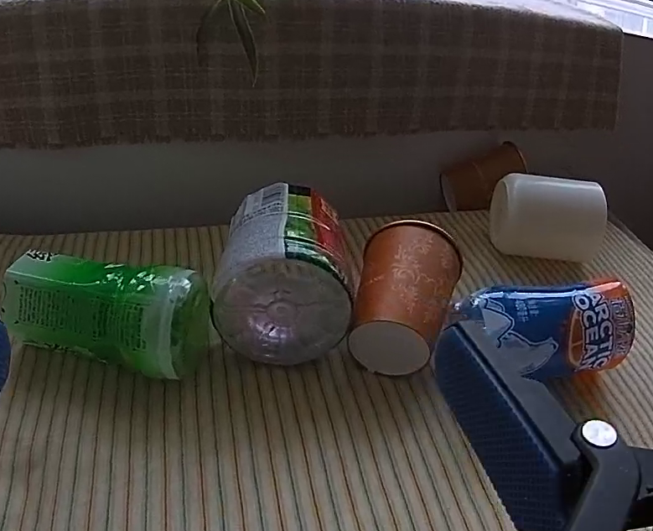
Prompt: I want the one farther from the camera, point x=90, y=383 or point x=230, y=507.
Response: point x=90, y=383

Prompt: How far apart, point to point, are point x=495, y=33 and point x=230, y=507 (meters)?
Response: 0.455 m

Prompt: As seen in the photo, which lies farther from the camera: point x=266, y=427 or point x=576, y=157?
Response: point x=576, y=157

